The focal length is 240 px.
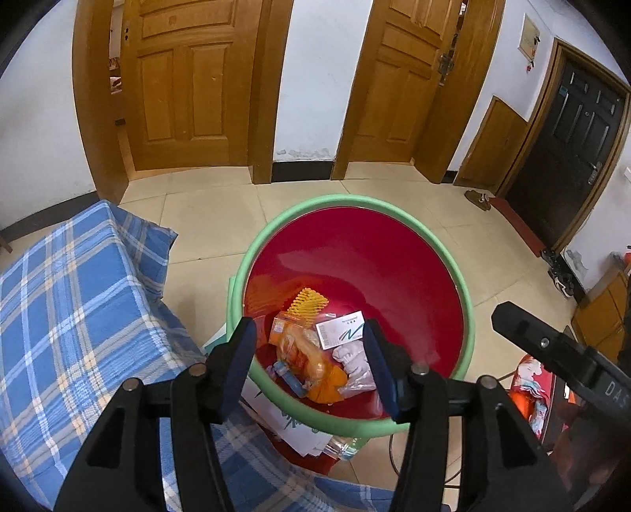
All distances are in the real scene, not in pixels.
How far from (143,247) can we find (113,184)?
43.12 inches

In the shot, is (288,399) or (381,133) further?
(381,133)

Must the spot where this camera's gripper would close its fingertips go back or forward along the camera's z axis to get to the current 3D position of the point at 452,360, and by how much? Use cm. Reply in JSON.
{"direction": "forward", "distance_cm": 6.4}

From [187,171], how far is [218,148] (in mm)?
240

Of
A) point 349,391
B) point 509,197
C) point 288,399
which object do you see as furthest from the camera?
point 509,197

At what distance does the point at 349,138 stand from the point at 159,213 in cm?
106.0

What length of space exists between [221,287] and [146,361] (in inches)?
28.19

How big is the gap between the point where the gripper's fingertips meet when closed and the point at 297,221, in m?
0.158

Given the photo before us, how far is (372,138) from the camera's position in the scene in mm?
1510

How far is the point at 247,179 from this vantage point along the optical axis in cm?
126.4

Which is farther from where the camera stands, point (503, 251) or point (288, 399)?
point (503, 251)

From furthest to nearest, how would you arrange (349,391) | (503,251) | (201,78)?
(503,251) > (201,78) > (349,391)

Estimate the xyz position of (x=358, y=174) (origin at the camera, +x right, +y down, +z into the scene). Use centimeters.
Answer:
(30.2, -56.1, 149.7)

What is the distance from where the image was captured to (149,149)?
111.5 centimetres

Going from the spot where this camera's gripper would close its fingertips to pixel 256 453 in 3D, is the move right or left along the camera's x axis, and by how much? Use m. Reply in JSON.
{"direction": "left", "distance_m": 0.033}

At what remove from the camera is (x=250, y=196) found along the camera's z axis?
117.2cm

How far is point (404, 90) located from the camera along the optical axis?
126.5cm

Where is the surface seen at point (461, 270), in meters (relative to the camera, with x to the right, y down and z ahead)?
(0.758, 0.051, 1.066)

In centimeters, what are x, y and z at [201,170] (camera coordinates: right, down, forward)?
(-66.2, -53.8, 127.6)

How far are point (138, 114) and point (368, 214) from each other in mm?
1476

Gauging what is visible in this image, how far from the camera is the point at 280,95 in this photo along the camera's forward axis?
90.6 cm

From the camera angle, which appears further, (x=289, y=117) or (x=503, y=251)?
(x=503, y=251)

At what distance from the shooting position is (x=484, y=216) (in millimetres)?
1528

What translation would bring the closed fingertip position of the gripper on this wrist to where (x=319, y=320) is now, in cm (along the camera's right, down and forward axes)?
(1.3, 7.3, 30.0)

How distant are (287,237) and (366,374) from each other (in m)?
0.261

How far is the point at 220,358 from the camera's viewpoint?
82 millimetres

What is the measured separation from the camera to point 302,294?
39.9cm
